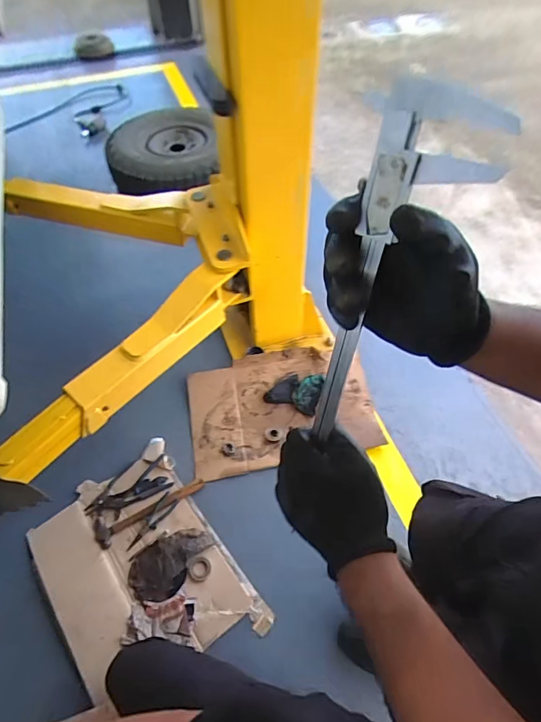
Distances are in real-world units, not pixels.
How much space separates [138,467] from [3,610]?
0.556 m

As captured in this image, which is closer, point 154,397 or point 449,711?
point 449,711

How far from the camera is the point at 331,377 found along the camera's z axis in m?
0.378

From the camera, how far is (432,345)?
332 mm

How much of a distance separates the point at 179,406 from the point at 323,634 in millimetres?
831

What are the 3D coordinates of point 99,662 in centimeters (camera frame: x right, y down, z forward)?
(-44.3, 77.9, 110.5)

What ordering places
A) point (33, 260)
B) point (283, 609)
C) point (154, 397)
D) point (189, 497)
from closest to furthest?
point (283, 609) → point (189, 497) → point (154, 397) → point (33, 260)

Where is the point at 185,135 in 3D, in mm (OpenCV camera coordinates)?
(-487, -1300, 2459)

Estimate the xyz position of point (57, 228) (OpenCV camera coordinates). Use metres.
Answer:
(-0.848, -0.526, 1.702)

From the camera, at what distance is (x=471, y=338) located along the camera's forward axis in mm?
325

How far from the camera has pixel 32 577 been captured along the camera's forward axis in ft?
4.257

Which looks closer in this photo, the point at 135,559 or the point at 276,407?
the point at 135,559

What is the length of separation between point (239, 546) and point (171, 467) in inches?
13.28

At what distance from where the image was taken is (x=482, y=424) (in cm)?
149.6

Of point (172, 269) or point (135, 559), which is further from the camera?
point (172, 269)

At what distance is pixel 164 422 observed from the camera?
1.489m

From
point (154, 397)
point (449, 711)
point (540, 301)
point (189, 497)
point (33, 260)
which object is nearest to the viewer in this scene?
point (449, 711)

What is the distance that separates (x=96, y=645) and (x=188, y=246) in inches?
50.79

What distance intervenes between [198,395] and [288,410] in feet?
1.092

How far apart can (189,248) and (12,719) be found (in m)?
1.547

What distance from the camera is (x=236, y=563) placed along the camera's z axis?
1.250 m

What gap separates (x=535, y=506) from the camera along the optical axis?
59.8 cm

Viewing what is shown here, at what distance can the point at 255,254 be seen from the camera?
1262 millimetres
